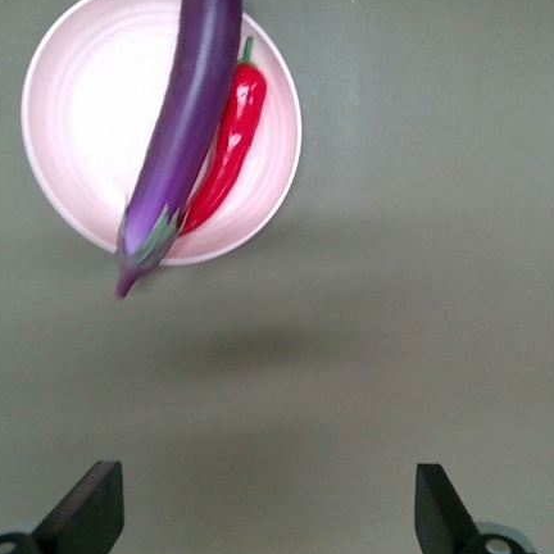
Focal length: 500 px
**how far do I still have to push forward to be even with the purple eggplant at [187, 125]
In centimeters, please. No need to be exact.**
18

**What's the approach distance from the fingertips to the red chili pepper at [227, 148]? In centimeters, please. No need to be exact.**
22

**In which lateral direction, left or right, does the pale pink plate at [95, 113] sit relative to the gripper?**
left

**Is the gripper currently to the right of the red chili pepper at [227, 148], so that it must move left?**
Yes

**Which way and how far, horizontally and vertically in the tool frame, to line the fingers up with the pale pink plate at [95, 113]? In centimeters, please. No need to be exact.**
left 14, then up 17

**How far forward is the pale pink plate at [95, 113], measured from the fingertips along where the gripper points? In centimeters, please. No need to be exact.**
22

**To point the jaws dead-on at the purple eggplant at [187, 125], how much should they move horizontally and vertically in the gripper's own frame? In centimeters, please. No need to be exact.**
left 7, then up 15

